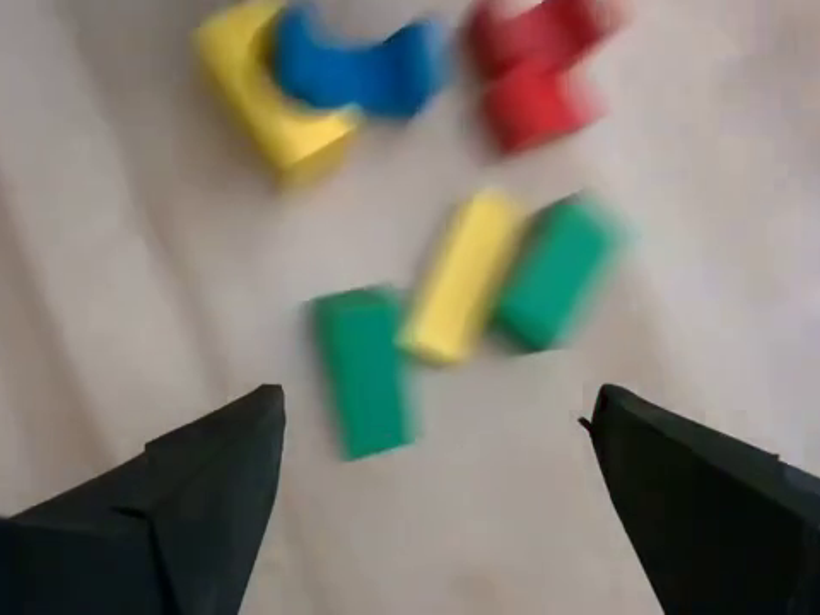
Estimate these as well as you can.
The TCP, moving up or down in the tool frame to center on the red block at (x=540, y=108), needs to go 53 millimetres up.
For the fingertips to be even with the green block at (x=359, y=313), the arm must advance 93 millimetres.
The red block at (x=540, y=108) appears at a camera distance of 232 millimetres.
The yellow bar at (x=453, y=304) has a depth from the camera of 216 millimetres.
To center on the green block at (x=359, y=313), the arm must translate left.
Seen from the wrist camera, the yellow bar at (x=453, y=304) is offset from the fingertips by 11 millimetres to the right.
